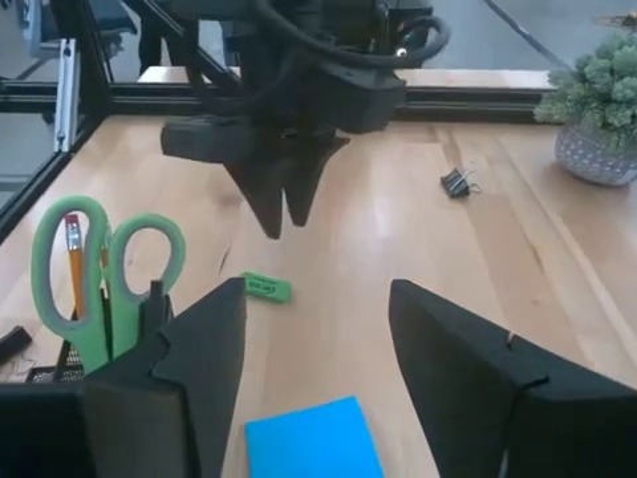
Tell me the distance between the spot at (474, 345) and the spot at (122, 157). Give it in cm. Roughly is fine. 55 cm
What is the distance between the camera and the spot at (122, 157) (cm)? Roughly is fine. 53 cm
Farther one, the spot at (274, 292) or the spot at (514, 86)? The spot at (514, 86)
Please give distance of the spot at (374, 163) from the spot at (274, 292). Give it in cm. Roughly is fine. 24 cm
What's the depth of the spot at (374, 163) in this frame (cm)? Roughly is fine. 53 cm
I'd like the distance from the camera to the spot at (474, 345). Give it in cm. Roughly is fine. 7 cm
